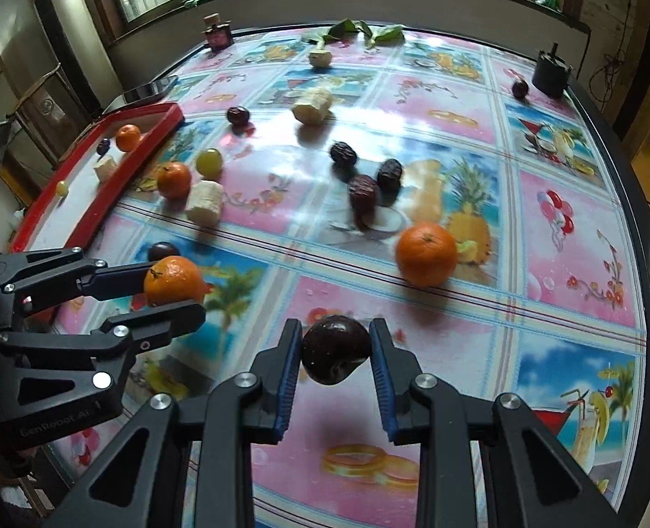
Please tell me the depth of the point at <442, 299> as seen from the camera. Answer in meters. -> 0.156 m
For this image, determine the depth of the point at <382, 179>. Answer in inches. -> 7.5 in
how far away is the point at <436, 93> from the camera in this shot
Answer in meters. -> 0.265 m
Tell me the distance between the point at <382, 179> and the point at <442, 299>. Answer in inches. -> 3.6 in
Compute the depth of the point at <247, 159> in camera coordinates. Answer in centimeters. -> 23.5 cm
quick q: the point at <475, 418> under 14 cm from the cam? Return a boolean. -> true
